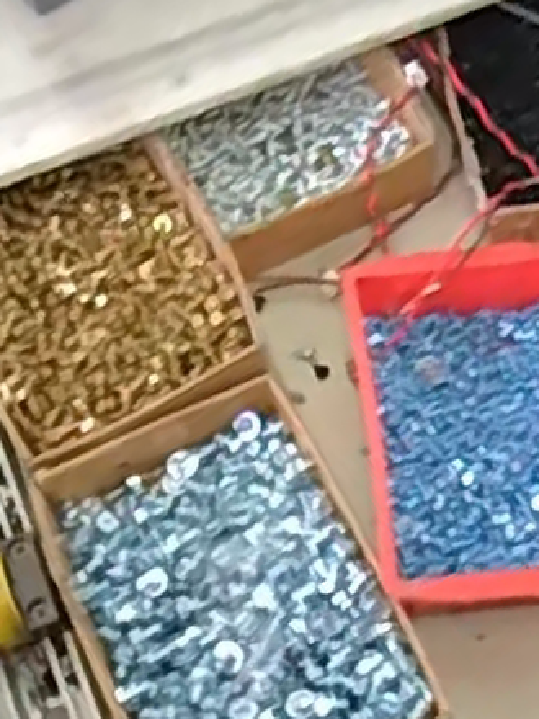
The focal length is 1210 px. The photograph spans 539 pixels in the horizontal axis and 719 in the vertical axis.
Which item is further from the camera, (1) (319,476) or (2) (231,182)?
(2) (231,182)

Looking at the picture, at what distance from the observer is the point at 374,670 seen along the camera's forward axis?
0.579m

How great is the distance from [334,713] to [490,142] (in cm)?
36.2

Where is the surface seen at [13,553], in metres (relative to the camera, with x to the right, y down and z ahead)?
(-0.131, 0.100, 0.629)

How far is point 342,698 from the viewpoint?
0.576m

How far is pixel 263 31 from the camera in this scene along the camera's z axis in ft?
2.457

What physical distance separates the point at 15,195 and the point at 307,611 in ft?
1.088

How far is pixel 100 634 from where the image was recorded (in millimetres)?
610

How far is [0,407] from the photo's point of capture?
2.213 feet

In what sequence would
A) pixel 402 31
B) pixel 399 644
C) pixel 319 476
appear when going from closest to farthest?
pixel 399 644
pixel 319 476
pixel 402 31

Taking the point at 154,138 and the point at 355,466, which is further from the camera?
the point at 154,138

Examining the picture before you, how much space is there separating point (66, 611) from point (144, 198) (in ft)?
0.887

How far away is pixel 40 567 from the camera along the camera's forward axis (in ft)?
2.060

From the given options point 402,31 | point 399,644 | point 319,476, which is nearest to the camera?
point 399,644

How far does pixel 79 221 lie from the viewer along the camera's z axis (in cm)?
75.4

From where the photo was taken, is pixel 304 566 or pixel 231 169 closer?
pixel 304 566

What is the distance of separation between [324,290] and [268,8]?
176 mm

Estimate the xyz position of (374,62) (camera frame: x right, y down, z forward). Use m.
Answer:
(0.069, -0.191, 0.800)

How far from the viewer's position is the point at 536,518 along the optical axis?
0.630m

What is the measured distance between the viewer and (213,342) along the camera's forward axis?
69.2 centimetres

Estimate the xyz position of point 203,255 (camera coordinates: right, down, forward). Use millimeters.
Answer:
(-38, -59, 715)

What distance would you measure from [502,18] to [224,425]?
333mm

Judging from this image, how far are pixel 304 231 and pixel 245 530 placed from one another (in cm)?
19.6
